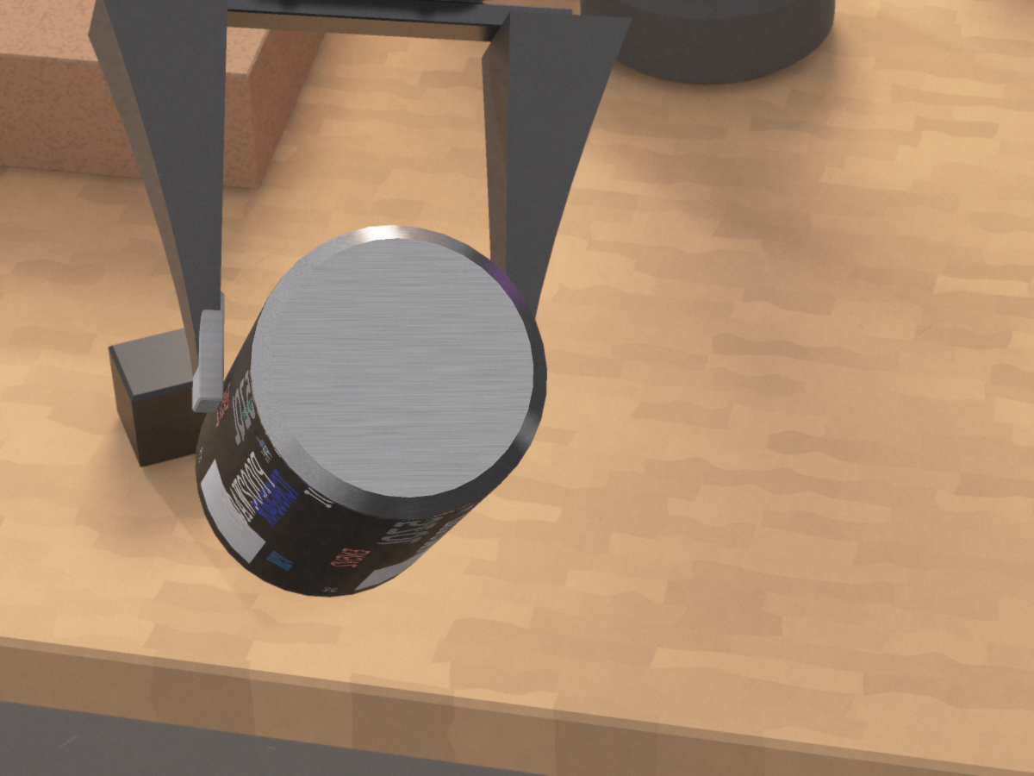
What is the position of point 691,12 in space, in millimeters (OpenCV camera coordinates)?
(63, -135, 1091)

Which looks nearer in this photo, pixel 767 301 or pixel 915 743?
pixel 915 743

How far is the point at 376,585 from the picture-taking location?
2.495 feet

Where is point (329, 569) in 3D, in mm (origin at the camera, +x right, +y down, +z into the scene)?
(-45, 43, 723)

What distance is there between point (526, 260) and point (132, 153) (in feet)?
1.229

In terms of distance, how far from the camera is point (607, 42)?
2.406 ft

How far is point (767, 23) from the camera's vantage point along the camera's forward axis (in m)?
1.096

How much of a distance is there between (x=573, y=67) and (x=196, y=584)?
25.6 cm

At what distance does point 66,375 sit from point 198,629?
0.433 feet

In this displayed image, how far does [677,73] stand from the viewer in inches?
43.59

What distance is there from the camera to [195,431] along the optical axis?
0.956m

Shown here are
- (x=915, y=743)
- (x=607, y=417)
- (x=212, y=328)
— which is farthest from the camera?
(x=607, y=417)

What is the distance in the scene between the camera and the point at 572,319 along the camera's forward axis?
1012 millimetres

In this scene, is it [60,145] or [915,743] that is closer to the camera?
[915,743]

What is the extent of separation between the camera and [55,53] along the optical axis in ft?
3.451

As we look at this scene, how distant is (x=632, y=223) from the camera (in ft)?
3.452

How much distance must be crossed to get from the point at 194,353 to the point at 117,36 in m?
0.076
